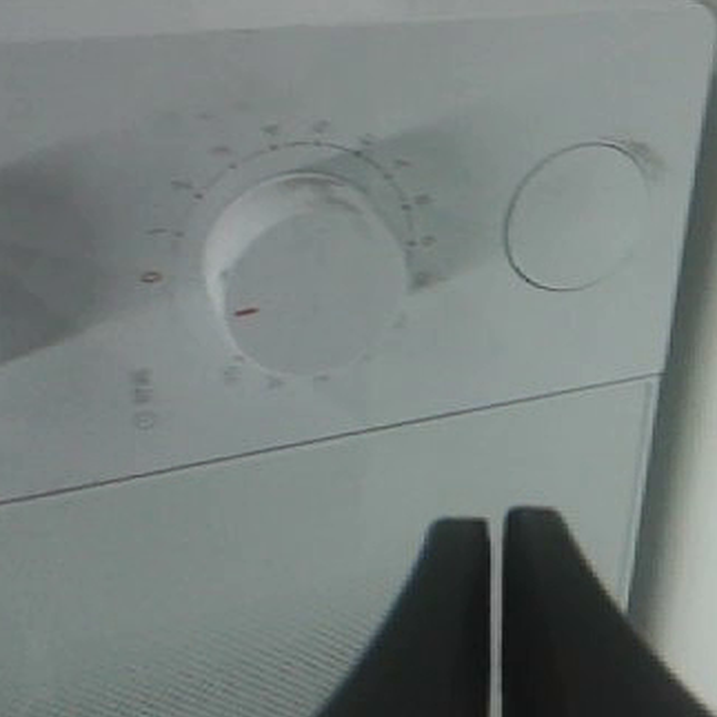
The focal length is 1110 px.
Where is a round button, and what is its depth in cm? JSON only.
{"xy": [578, 211], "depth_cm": 23.9}
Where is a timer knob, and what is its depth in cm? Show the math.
Location: (307, 269)
Edge pixels: (245, 195), (361, 355)
Apparent size = sqrt((361 - 245)^2 + (355 - 195)^2) = 198 px
Actual size: about 3.8 cm
Depth = focal length * actual size / apparent size = 1110 * 3.8 / 198 = 21.3 cm
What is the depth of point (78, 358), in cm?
21.6
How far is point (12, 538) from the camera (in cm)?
23.2
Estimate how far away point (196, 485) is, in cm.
24.1
